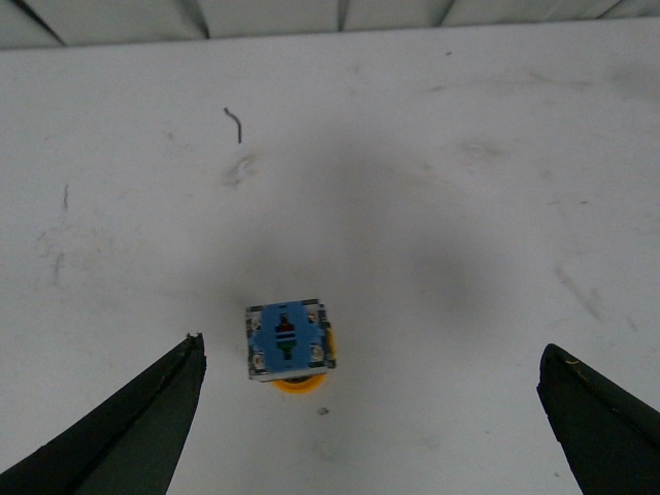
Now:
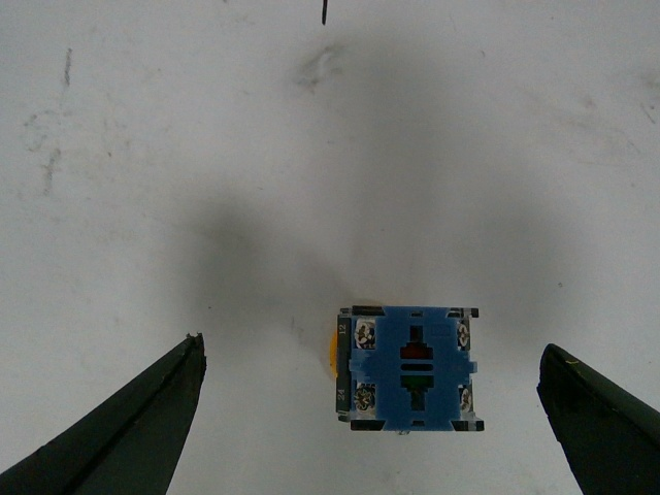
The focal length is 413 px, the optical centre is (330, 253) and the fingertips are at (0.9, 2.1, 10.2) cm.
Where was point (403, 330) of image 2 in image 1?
[276, 316]
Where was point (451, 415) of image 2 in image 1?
[307, 361]
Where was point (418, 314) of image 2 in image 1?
[283, 306]
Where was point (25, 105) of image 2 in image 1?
[37, 227]
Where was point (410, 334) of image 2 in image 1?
[280, 318]
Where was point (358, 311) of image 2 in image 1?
[250, 311]
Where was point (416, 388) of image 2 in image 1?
[286, 348]
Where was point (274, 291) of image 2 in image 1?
[222, 327]
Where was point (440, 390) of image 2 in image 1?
[300, 346]
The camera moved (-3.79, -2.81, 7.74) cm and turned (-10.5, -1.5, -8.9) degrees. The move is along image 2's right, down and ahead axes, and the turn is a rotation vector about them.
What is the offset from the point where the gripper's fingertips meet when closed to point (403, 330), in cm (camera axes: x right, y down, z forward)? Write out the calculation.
In image 1: (276, 316)
Lens distortion: small
With the camera's turn undone = (276, 316) rotated by (10.5, 1.5, 8.9) degrees = (284, 232)
Parallax in x = 284 - 403 = -119 px
Pixels from centre = 284 - 330 = -46 px
Depth = (focal length * move right - pixels from centre * move ahead) / parallax = (413 * (-3.79) - (-46) * 7.74) / (-119) = (-1565.27 - (-356.04)) / (-119) = -1209.23 / (-119) = 10.2 cm
Right of the camera = (x - centre x) * depth / focal length = (403 - 330) * 10.2 / 413 = 1.8 cm
Down from the camera = (y - centre y) * depth / focal length = (330 - 253) * 10.2 / 413 = 1.9 cm
From the fingertips = (right, down, depth) - fingertips = (1.8, 1.9, 10.2) - (0.9, 2.1, 10.2) = (0.9, -0.2, 0.0) cm
Would closing now pinch that exact spot? yes
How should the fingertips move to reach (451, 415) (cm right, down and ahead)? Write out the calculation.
In image 1: (307, 361)
Lens distortion: small
With the camera's turn undone = (307, 361) rotated by (10.5, 1.5, 8.9) degrees = (308, 279)
Parallax in x = 308 - 451 = -143 px
Pixels from centre = 308 - 330 = -22 px
Depth = (focal length * move right - pixels from centre * move ahead) / parallax = (413 * (-3.79) - (-22) * 7.74) / (-143) = (-1565.27 - (-170.28)) / (-143) = -1394.99 / (-143) = 9.8 cm
Right of the camera = (x - centre x) * depth / focal length = (451 - 330) * 9.8 / 413 = 2.9 cm
Down from the camera = (y - centre y) * depth / focal length = (415 - 253) * 9.8 / 413 = 3.8 cm
From the fingertips = (right, down, depth) - fingertips = (2.9, 3.8, 9.8) - (0.9, 2.1, 10.2) = (2.0, 1.7, -0.4) cm
Would closing now pinch that exact spot? maybe
